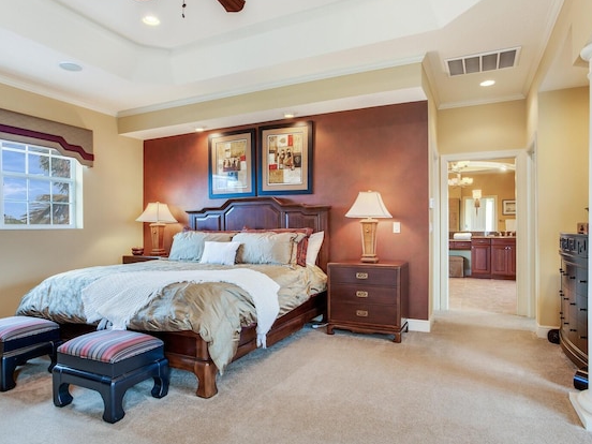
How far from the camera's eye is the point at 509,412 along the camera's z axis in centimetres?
231

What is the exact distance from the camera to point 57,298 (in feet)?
10.3

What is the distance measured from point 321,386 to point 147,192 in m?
4.27

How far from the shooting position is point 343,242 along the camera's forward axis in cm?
455

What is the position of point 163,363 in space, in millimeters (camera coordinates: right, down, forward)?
(-875, 932, 2527)

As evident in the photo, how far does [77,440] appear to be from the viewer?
199 centimetres

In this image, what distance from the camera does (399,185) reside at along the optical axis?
4305 millimetres

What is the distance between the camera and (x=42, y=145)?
4.47m

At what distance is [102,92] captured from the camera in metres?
4.62

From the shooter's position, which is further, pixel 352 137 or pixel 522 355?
pixel 352 137

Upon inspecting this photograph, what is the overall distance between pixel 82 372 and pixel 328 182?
3200 mm

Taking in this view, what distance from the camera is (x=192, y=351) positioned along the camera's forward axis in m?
2.60

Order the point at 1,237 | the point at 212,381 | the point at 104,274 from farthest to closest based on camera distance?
the point at 1,237
the point at 104,274
the point at 212,381

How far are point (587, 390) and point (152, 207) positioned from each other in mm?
4933

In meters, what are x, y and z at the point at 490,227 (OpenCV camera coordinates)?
(5.03, 0.16, 10.10)

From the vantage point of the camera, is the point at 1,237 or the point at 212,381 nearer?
the point at 212,381

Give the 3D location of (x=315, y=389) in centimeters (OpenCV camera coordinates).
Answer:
(13, 115, 263)

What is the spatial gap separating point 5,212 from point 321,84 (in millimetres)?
3718

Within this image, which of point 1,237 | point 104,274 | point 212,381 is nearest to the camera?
point 212,381

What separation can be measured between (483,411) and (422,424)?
438 millimetres

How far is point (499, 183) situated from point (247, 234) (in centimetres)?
819

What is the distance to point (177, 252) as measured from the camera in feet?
15.4

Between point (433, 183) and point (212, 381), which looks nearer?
point (212, 381)
